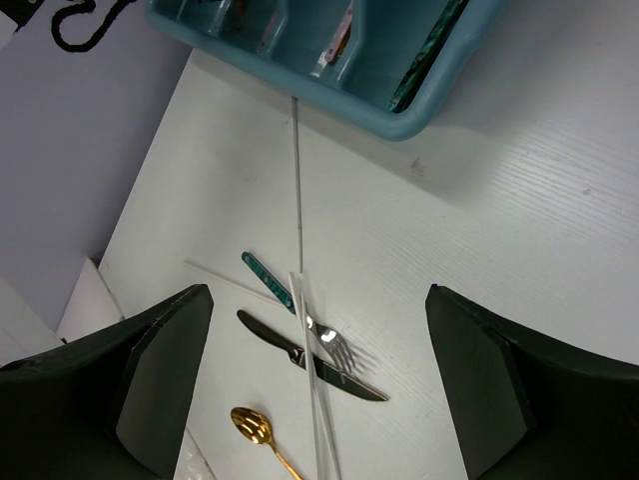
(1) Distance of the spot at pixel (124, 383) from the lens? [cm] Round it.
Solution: The camera is 9 cm from the spot at pixel (124, 383).
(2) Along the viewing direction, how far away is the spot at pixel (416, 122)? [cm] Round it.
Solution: Close to 28 cm.
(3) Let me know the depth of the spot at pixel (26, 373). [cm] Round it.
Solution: It's about 6 cm away.
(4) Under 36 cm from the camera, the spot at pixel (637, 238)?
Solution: Yes
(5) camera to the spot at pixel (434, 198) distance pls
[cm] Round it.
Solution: Somewhere near 36 cm.
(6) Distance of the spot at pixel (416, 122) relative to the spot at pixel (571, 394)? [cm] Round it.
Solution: The distance is about 25 cm.
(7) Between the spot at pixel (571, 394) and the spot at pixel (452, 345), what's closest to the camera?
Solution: It looks like the spot at pixel (571, 394) is nearer.
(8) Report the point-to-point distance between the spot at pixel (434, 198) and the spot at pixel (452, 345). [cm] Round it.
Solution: They're about 26 cm apart.
